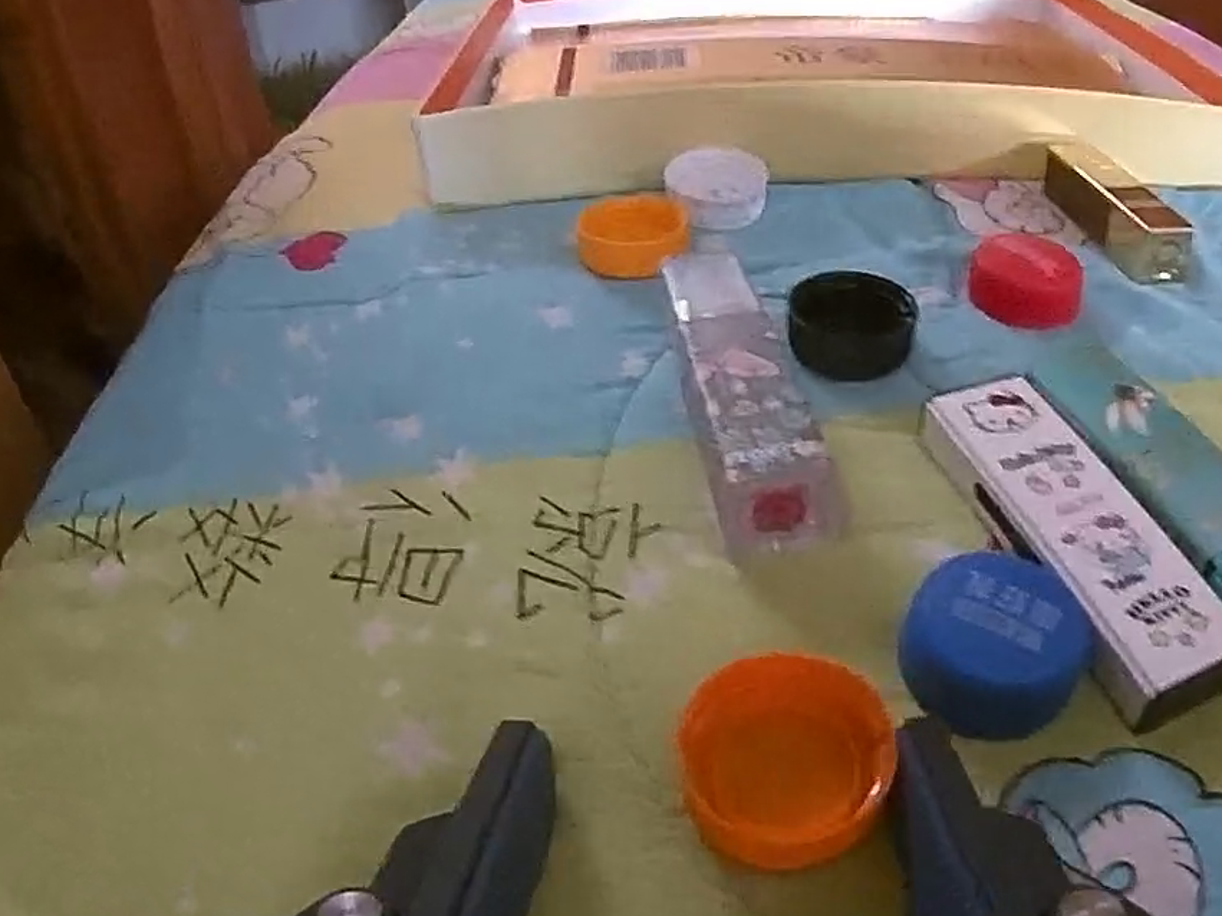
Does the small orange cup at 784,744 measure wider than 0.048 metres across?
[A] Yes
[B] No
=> [B]
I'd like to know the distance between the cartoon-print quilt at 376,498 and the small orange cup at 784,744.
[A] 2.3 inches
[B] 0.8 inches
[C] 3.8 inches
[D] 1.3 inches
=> [C]
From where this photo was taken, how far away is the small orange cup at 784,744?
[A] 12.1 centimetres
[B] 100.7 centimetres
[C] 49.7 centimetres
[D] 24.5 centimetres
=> [A]
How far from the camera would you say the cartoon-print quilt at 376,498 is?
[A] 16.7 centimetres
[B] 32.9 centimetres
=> [A]
